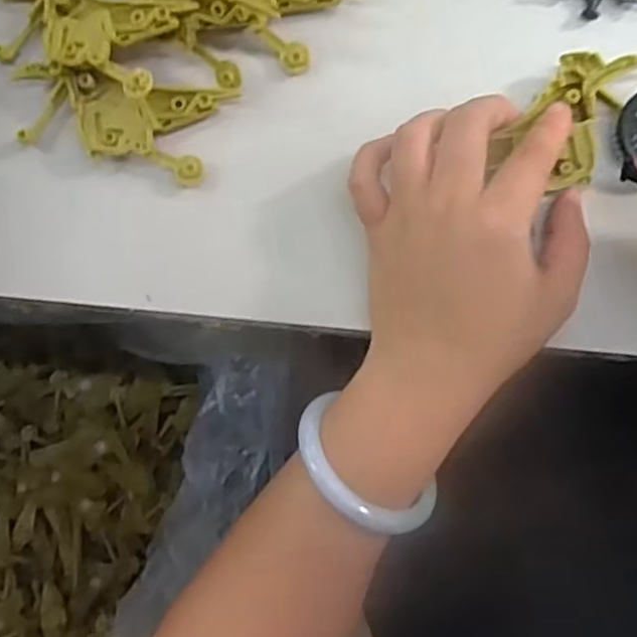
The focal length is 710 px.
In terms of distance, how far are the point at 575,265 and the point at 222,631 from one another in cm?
21.3

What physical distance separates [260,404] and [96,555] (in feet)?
1.101

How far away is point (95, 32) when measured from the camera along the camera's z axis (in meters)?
0.308

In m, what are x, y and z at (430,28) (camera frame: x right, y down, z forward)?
(0.051, -0.132, 0.312)

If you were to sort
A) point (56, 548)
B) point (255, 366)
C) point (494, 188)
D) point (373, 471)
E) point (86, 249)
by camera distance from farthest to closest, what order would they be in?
point (56, 548), point (255, 366), point (86, 249), point (373, 471), point (494, 188)

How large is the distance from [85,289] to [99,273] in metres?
0.011

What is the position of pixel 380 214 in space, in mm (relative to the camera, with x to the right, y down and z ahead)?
(26, -43, 292)

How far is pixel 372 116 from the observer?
1.052 feet

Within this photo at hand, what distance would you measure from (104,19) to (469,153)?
6.94 inches

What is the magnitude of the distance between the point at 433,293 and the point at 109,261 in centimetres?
15.9

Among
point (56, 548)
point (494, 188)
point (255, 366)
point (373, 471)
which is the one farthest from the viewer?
point (56, 548)

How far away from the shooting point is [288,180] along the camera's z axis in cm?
32.7

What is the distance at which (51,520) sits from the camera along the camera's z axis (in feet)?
2.118

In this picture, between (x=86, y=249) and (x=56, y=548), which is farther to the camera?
(x=56, y=548)

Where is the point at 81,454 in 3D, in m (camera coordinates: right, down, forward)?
(-0.209, 0.118, 0.635)

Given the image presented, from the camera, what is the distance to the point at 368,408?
0.996 ft

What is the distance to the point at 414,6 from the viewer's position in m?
0.311

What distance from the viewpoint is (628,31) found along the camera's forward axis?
0.984 ft

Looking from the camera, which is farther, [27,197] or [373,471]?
[27,197]

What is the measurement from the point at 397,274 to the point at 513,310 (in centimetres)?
4.8

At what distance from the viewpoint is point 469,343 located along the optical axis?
0.907 ft

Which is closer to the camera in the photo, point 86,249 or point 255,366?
point 86,249

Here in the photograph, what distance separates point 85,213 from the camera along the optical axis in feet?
1.106
